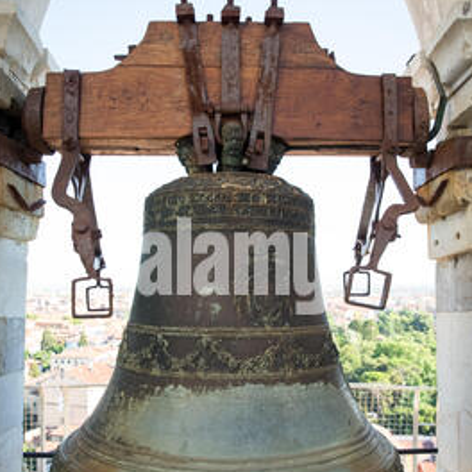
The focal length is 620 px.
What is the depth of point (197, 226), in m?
1.809
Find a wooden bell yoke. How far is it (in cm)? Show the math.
Position in the image: (220, 93)
Endpoints: (24, 111), (428, 122)
Size in the image = √((428 - 24)² + (122 - 111)²) = 404 px
True size ≈ 137.4 cm
Depth = focal length × true size / size in the image = 620 × 137.4 / 404 = 210.9 cm
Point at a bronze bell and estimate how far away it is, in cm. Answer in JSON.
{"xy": [227, 396], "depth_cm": 170.6}
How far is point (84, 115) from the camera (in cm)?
208.0
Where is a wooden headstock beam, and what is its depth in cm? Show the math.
Position in the image: (299, 97)
Endpoints: (45, 93), (424, 101)
Size in the image = √((424 - 45)² + (101 - 93)²) = 379 px
True size ≈ 129.9 cm
Depth = focal length × true size / size in the image = 620 × 129.9 / 379 = 212.5 cm
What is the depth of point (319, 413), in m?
1.754
